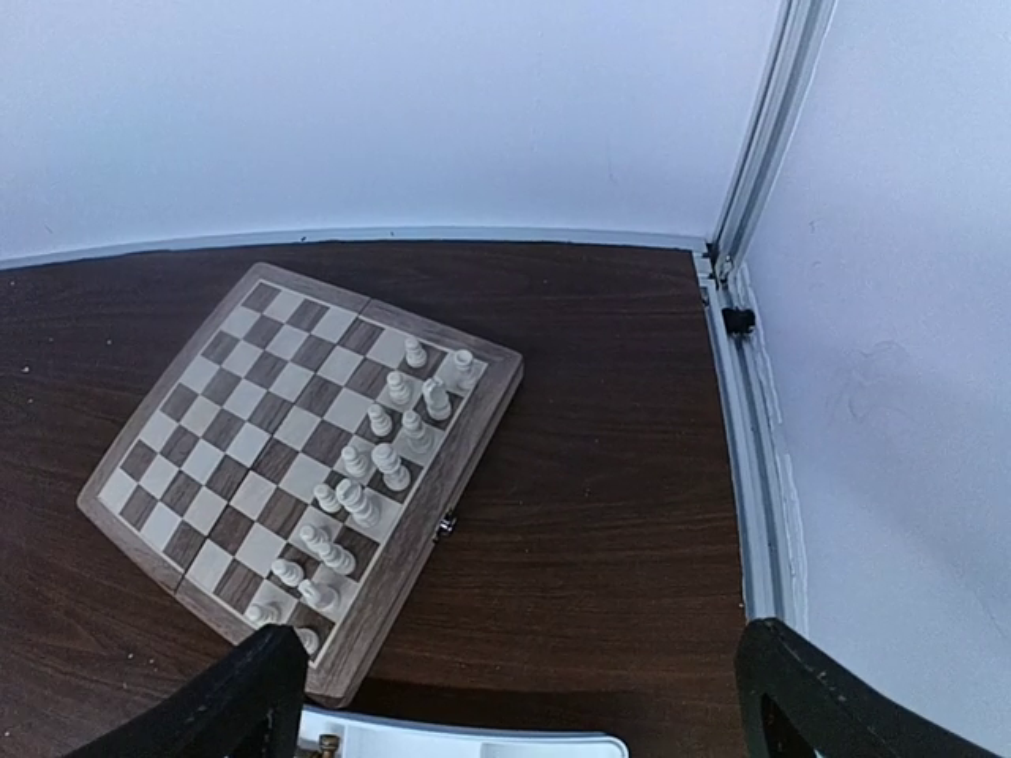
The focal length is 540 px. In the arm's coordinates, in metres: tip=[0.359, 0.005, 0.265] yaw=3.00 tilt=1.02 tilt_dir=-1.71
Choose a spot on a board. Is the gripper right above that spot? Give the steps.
Board: at (239, 427)
Spot straight below the gripper: (524, 690)
Offset right in the picture ≈ -0.217 m
Offset up in the picture ≈ 0.178 m
Picture right, in the arm's axes = (cos(yaw), sin(yaw)) = (cos(3.00), sin(3.00)) = (-0.990, 0.141)
Picture up, in the arm's axes = (-sin(yaw), cos(yaw)) = (-0.141, -0.990)
Move = offset right × picture right + offset up × picture up = -0.217 × (-0.990, 0.141) + 0.178 × (-0.141, -0.990) = (0.190, -0.207) m
New position = tip + move = (0.359, 0.005) + (0.190, -0.207) = (0.549, -0.202) m
Length of the move = √(0.190² + (-0.207)²) = 0.281 m
Lined up (within 0.02 m)? 0.281 ≥ 0.02, so no
